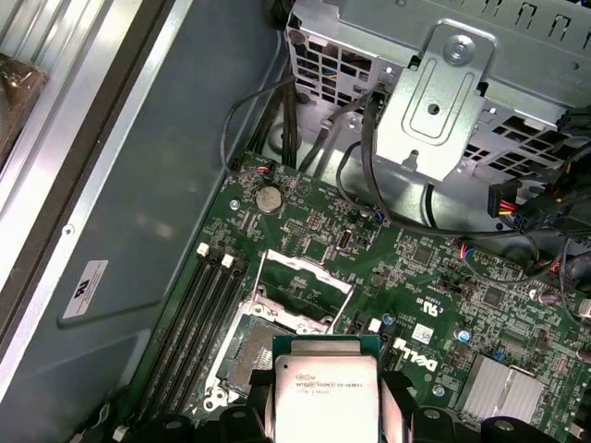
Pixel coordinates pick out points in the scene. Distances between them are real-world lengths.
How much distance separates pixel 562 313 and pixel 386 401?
7.90 inches

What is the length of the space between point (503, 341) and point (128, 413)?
284 mm

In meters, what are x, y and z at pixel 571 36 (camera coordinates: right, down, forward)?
(0.150, -0.103, 0.197)

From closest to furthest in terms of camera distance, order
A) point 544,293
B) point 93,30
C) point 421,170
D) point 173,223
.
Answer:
point 421,170 < point 173,223 < point 544,293 < point 93,30

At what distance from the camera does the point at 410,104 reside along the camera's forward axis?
0.656 feet

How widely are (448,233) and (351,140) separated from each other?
0.346 feet

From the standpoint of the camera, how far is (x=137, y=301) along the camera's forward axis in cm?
23.7

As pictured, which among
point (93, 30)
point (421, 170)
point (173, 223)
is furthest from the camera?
point (93, 30)

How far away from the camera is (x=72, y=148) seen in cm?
13.9

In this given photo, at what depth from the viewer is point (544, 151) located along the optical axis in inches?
8.90

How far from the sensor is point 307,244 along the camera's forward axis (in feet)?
0.919

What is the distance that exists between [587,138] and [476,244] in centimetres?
10.4

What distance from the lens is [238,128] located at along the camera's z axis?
278mm

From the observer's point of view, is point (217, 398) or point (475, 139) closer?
point (475, 139)

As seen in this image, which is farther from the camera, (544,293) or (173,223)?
(544,293)

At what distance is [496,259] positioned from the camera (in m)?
0.269

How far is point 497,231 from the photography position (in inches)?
11.14

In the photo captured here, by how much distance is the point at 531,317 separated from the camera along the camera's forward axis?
26.3cm

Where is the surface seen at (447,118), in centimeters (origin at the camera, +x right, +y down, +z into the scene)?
(8.4, -5.9, 19.8)

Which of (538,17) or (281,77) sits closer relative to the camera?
(538,17)

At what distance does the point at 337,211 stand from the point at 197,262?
0.115 m

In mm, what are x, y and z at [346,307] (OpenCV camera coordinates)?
(39, 60, 274)

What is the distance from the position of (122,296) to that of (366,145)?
0.168 meters
